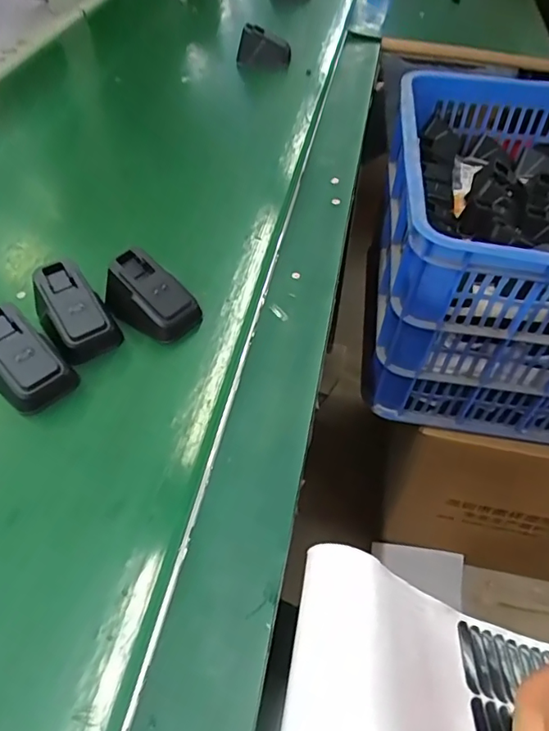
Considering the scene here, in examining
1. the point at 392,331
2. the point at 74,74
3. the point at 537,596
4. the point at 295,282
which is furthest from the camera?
the point at 537,596

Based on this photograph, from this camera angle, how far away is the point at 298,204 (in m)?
0.492

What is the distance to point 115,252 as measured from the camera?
1066 millimetres

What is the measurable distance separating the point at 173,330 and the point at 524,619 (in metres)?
0.899

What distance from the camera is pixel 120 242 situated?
1065mm

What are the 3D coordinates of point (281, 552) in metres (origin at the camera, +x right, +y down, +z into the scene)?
(0.004, 0.096, 0.268)

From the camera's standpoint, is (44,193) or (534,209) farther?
(44,193)

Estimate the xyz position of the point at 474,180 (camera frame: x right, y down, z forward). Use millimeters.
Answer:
(276, -256, 721)

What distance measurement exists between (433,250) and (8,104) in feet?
2.642

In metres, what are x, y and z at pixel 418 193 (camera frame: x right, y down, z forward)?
(0.151, -0.180, 0.546)

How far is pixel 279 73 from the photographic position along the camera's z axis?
0.697 m

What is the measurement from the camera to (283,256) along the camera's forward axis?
430mm

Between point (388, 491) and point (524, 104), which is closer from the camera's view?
point (524, 104)

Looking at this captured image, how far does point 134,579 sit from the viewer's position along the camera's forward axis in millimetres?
266

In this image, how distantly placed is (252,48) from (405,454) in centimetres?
73.2

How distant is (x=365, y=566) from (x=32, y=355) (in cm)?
23.5

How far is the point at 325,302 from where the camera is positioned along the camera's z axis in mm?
395

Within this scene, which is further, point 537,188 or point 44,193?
point 44,193

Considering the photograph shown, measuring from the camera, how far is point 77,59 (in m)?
0.841

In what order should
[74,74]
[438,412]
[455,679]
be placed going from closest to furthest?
[455,679], [438,412], [74,74]

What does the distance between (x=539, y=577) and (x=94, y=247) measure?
3.530ft

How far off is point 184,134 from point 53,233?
1.213ft

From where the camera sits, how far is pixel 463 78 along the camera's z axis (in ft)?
2.436
